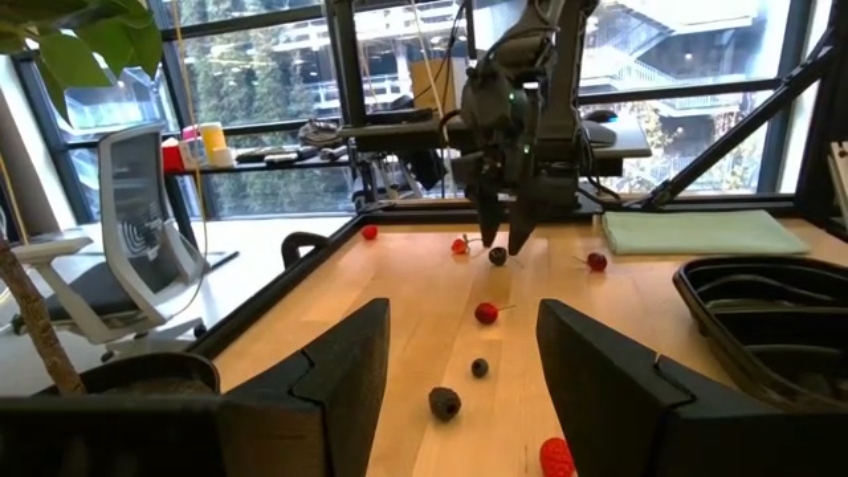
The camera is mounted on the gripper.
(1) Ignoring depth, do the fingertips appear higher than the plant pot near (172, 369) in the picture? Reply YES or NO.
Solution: YES
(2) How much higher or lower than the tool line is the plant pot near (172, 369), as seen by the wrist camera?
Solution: down 11.8 cm
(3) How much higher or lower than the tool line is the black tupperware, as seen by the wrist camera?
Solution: down 14.7 cm
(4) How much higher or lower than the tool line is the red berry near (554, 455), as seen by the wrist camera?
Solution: down 17.5 cm
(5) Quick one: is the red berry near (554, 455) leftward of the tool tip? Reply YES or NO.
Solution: NO
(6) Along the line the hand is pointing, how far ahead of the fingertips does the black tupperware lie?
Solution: approx. 22.9 cm
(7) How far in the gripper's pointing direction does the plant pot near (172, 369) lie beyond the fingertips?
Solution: approx. 13.8 cm
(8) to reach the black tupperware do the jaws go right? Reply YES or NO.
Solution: YES
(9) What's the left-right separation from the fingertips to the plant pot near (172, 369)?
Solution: left 17.9 cm
